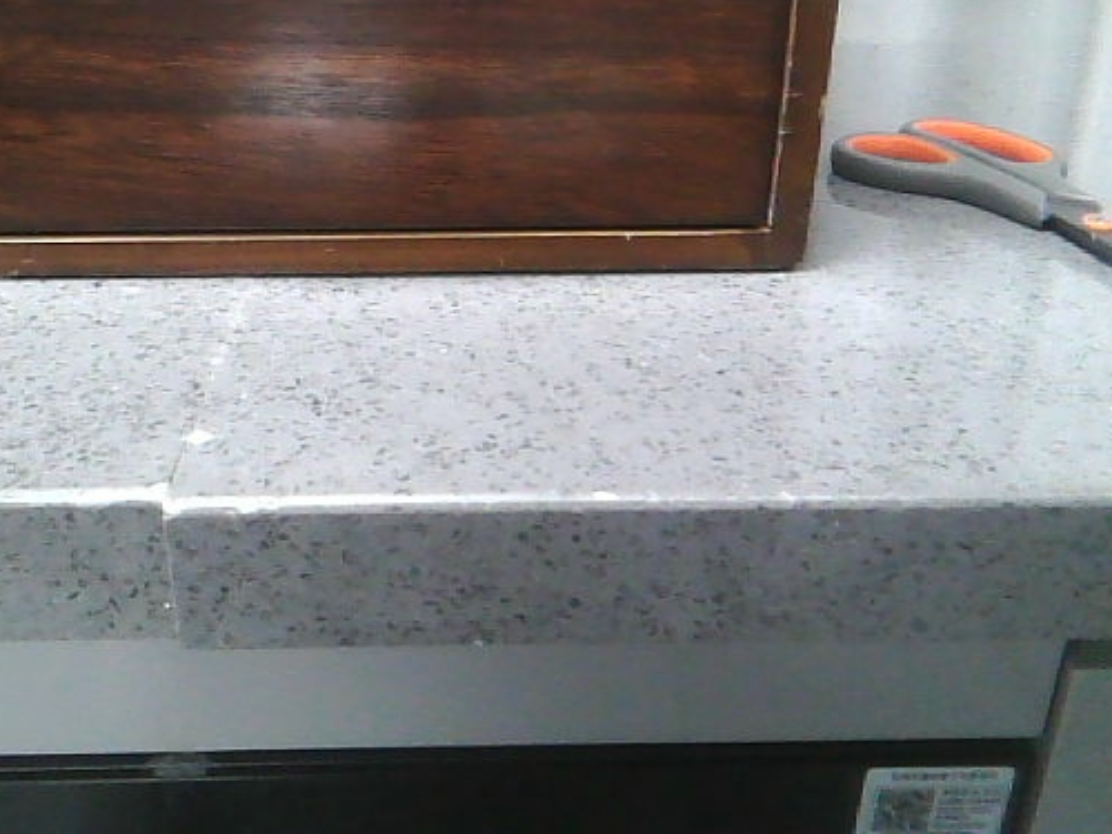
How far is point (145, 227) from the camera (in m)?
0.342
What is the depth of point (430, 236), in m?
0.345
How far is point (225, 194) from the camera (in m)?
0.338
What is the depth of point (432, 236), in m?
0.345
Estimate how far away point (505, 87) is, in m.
0.326
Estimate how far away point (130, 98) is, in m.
0.327
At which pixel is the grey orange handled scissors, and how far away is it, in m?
(919, 156), 0.434 m
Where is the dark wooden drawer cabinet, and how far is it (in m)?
(592, 25), 0.318 m
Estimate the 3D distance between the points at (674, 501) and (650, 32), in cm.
14.6
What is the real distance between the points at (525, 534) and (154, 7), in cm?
18.7
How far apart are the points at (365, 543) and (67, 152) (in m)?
0.166
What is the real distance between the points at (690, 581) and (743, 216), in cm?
13.5
